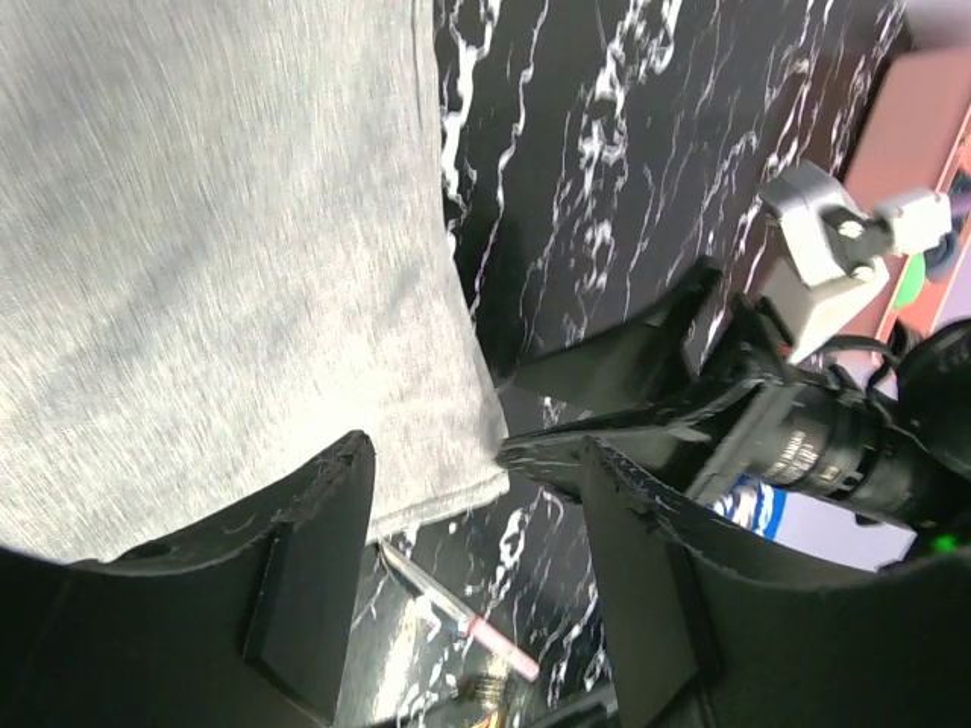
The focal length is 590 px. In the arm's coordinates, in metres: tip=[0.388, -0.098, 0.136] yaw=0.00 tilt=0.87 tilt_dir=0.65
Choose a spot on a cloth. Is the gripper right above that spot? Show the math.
Cloth: at (231, 291)
Going straight down, the gripper lands at: (268, 330)
Gap right in the picture ≈ -0.012 m
Gap up in the picture ≈ 0.018 m
Picture right, in the arm's axes = (cos(yaw), sin(yaw)) = (cos(0.00), sin(0.00)) = (1.000, 0.000)
Picture up, in the arm's axes = (-sin(yaw), cos(yaw)) = (0.000, 1.000)
Move = gap right × picture right + gap up × picture up = -0.012 × (1.000, 0.000) + 0.018 × (0.000, 1.000) = (-0.012, 0.018) m
New position = tip + move = (0.388, -0.098) + (-0.012, 0.018) = (0.376, -0.080) m
Length of the move = √((-0.012)² + 0.018²) = 0.022 m
Lined up (within 0.02 m)? 0.022 ≥ 0.02, so no
